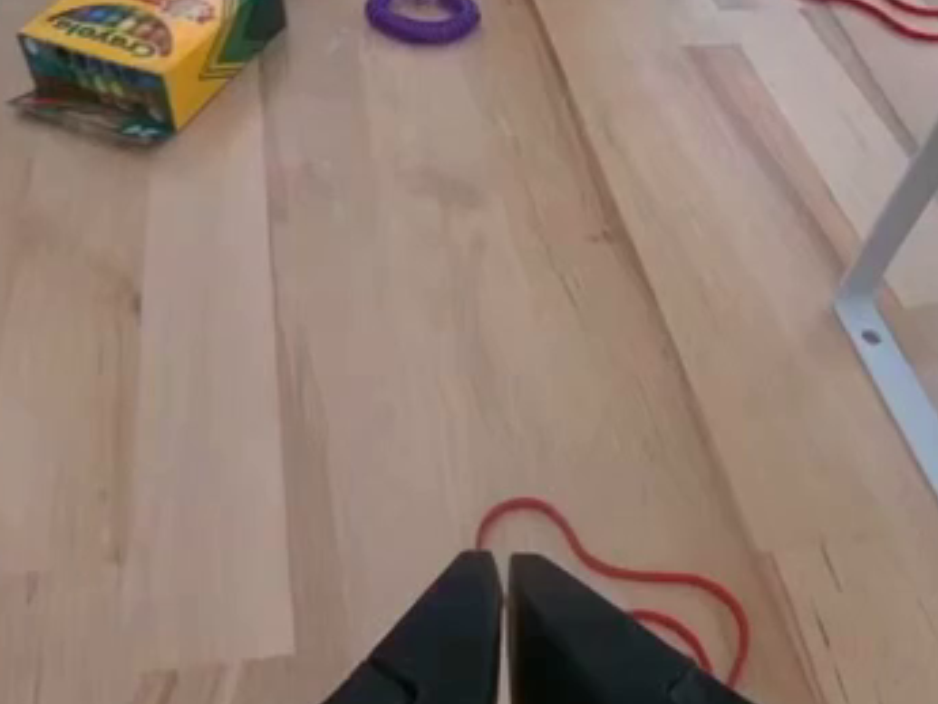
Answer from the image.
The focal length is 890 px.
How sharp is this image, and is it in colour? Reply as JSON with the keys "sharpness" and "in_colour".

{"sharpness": "slightly soft", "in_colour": true}

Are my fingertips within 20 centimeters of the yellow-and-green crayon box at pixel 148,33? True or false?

False

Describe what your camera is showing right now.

A pale wooden surface with a Crayola box, a purple ring, some red cord and a light grey metal bracket on it, with dark gripper fingers at the bottom edge.

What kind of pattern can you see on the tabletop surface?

It has wood grain running along pale planks joined side by side.

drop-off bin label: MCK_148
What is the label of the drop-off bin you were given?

MCK_148

